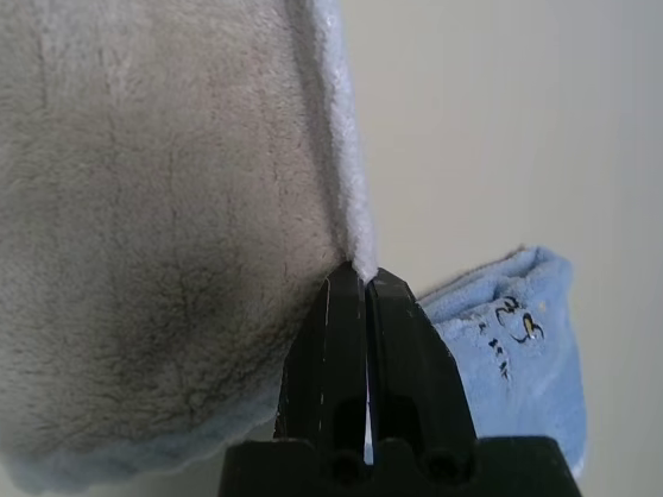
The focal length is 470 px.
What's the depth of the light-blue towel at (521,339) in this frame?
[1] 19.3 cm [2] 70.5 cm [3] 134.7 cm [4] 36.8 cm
[1]
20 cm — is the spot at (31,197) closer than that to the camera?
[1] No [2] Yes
[2]
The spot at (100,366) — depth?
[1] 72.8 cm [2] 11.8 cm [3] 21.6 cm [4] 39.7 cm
[2]
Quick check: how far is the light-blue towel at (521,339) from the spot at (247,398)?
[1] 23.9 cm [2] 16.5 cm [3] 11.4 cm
[3]
